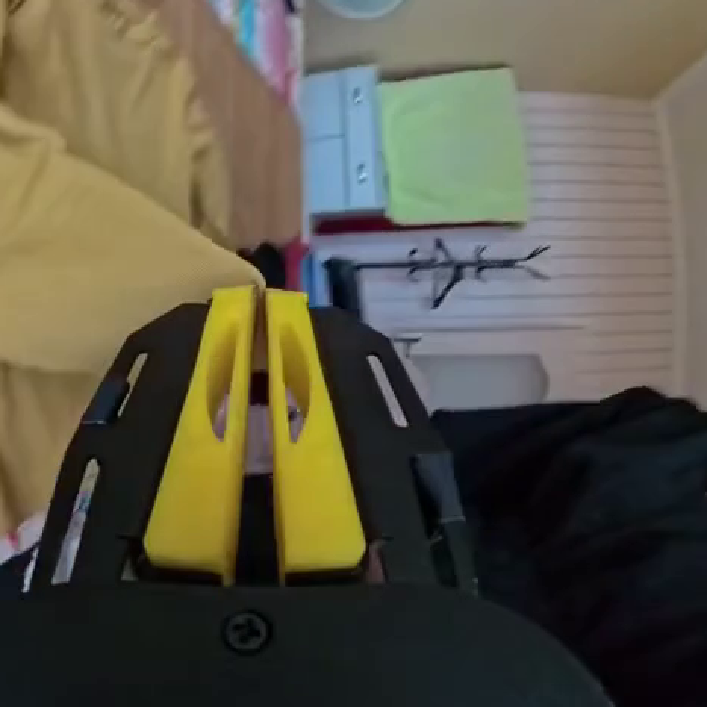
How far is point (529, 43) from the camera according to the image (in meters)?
2.11

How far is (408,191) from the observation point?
261.8 cm

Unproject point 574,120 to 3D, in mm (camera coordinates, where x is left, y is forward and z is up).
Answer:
(-1733, 2714, 1643)

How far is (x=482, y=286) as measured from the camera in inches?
117.03

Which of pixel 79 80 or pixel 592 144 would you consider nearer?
pixel 79 80

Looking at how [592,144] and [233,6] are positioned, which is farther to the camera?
[592,144]

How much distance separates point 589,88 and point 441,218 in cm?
161.6

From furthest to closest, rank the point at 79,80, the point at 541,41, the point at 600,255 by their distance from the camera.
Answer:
the point at 600,255 → the point at 541,41 → the point at 79,80

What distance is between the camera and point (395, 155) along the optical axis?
8.419ft

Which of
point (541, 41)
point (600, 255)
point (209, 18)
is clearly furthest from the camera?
point (600, 255)

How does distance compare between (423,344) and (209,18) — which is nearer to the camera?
(209,18)

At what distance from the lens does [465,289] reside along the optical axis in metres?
2.98

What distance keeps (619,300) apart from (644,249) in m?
0.44

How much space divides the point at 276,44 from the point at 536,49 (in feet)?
6.35

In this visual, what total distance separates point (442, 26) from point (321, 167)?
1.13 meters

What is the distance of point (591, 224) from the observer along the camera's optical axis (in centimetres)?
286.4

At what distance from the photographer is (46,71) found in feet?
1.10

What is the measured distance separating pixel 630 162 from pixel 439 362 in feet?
7.02

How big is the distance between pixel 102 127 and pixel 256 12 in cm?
89.3

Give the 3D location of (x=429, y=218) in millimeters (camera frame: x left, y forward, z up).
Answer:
(-505, 2657, 844)

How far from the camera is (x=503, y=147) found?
2516 millimetres

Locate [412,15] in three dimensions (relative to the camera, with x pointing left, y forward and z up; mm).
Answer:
(-416, 1899, 1818)

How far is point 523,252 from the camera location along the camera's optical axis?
2908mm
